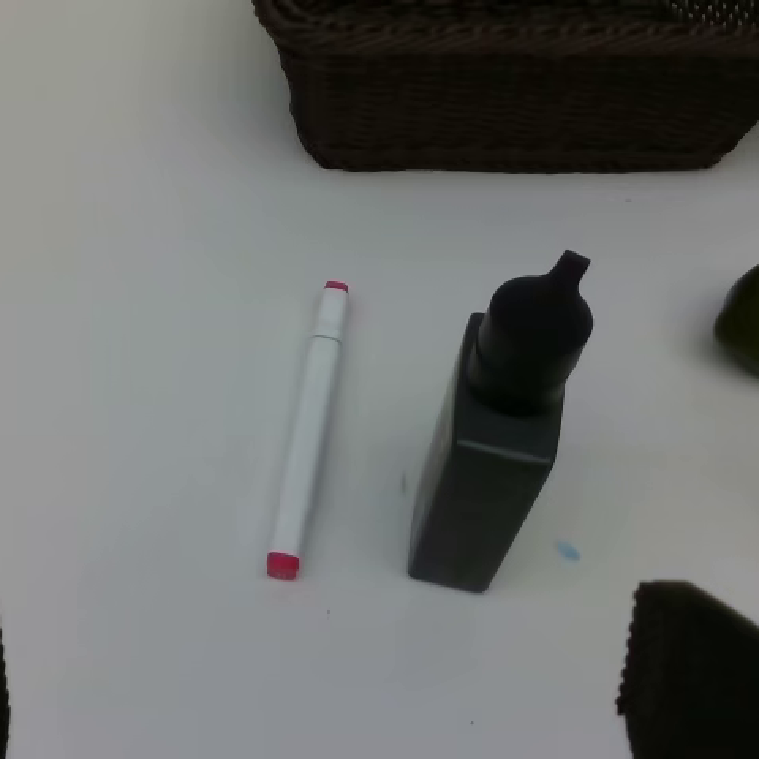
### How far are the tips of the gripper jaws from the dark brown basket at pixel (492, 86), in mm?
407 millimeters.

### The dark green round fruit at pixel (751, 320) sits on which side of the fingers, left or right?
Right.

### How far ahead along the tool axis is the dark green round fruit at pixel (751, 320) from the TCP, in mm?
314 millimeters.

